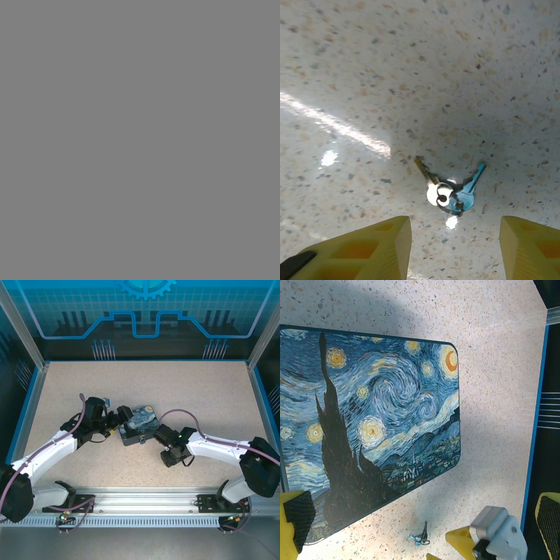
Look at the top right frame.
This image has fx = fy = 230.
The TCP must translate sideways to align with the key located at column 448, row 190, by 3 millimeters left.
Along the gripper's pointing direction, the key located at column 448, row 190 lies ahead of the fingertips by 28 millimeters.
